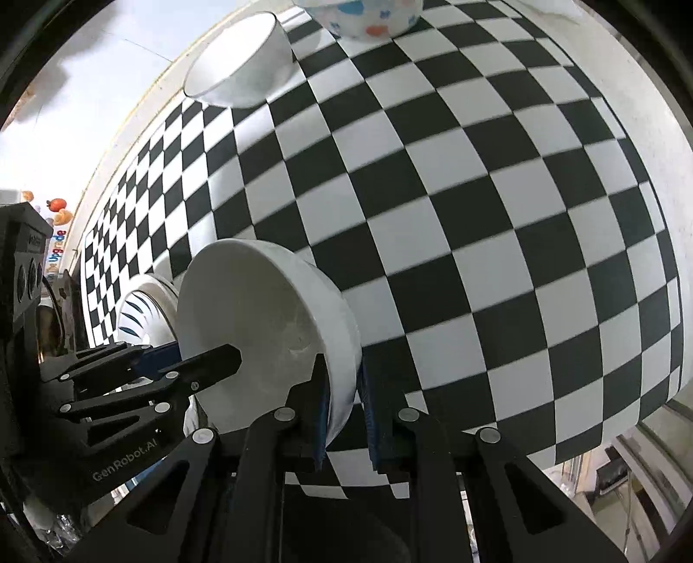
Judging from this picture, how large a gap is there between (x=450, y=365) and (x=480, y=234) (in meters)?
0.08

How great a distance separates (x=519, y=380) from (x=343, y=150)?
0.628 ft

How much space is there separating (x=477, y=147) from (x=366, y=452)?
222 mm

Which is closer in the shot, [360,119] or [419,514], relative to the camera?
[419,514]

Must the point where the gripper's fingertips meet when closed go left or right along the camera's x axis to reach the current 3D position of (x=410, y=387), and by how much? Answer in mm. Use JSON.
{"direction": "right", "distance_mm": 40}

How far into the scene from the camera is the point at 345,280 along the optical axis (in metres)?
0.17

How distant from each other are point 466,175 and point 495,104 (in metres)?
0.07

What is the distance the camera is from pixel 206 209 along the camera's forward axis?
218 mm

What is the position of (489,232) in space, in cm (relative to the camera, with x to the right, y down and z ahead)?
(8.4, -3.7, 13.7)

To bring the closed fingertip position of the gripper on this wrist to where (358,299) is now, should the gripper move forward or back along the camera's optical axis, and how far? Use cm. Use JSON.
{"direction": "forward", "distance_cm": 3.9}

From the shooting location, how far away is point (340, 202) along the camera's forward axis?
170 mm

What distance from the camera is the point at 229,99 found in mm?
165

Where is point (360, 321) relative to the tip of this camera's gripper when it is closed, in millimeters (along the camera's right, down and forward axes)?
(8, -21, 40)

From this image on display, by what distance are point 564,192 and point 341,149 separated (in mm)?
154

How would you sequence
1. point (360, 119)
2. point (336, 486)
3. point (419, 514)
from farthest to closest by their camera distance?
1. point (336, 486)
2. point (360, 119)
3. point (419, 514)

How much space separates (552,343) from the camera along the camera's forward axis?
0.12 meters

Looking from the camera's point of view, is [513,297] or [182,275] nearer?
[513,297]

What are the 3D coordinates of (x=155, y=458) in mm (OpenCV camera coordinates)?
(-72, 62, 68)

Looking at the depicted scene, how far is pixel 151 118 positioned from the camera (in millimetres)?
272

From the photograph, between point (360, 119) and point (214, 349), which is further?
point (360, 119)

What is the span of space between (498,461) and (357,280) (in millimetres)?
133

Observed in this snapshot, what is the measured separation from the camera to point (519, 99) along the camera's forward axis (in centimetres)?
11.8

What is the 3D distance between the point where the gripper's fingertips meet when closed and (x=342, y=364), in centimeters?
3.4

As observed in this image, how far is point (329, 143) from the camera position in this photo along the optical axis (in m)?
0.17

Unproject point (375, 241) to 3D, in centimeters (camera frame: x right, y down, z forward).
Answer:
(1.8, -3.4, 16.3)

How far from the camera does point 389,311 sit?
16.2cm

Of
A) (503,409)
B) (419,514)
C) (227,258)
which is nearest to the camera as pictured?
(419,514)
